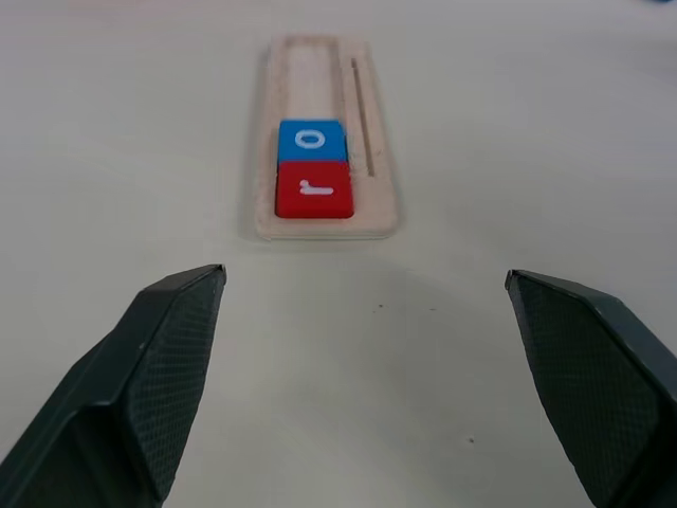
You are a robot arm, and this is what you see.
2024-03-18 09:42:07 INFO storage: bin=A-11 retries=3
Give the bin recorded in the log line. The recorded bin is A-11.
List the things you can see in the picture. A light wooden tray holding a blue block and a red block sits on a pale surface, with two dark gripper fingers in front.
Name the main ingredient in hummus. Chickpeas
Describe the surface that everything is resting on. A plain, off-white flat surface
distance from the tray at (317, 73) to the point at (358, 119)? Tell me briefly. 5.6 cm
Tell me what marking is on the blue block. A white oval, like a zero
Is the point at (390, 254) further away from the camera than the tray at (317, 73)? No
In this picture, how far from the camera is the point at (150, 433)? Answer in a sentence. It's roughly 6.2 cm from the lens.
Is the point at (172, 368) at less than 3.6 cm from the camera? No
